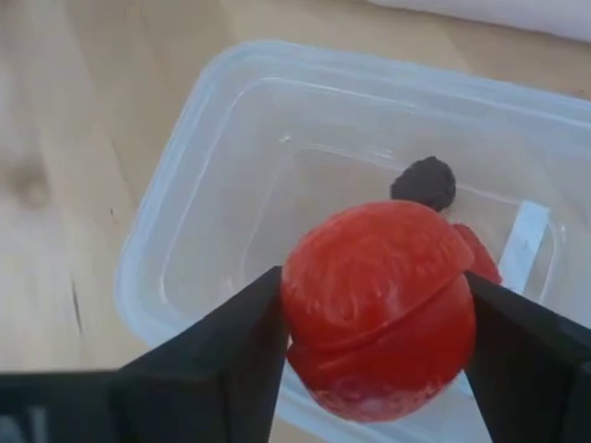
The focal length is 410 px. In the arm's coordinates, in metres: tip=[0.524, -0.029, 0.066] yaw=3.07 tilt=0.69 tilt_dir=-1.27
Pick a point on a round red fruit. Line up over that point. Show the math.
Round red fruit: at (377, 307)
Spot straight below the gripper: (378, 291)
Gap right in the image ≈ 0.005 m
Gap up in the image ≈ -0.007 m
Image right, in the arm's axes = (cos(yaw), sin(yaw)) = (cos(3.07), sin(3.07)) = (-0.997, 0.072)
Image up, in the arm's axes = (-sin(yaw), cos(yaw)) = (-0.072, -0.997)
Move = gap right · image right + gap up · image up = 0.005 · (-0.997, 0.072) + (-0.007) · (-0.072, -0.997) = (-0.004, 0.007) m
Target = tip + move = (0.524, -0.029) + (-0.004, 0.007) = (0.520, -0.022) m
Length of the move = √((-0.004)² + 0.007²) = 0.008 m
Lined up already (within 0.02 m)? 0.008 < 0.02, so yes
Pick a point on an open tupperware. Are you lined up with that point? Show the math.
Open tupperware: at (251, 160)
Spot straight below the gripper: (378, 291)
Gap right in the image ≈ -0.066 m
Gap up in the image ≈ 0.065 m
Image right, in the arm's axes = (cos(yaw), sin(yaw)) = (cos(3.07), sin(3.07)) = (-0.997, 0.072)
Image up, in the arm's axes = (-sin(yaw), cos(yaw)) = (-0.072, -0.997)
Move = gap right · image right + gap up · image up = -0.066 · (-0.997, 0.072) + 0.065 · (-0.072, -0.997) = (0.061, -0.070) m
Target = tip + move = (0.524, -0.029) + (0.061, -0.070) = (0.585, -0.099) m
Length of the move = √(0.061² + (-0.070)²) = 0.093 m
Lined up (within 0.02 m)? 0.093 ≥ 0.02, so no
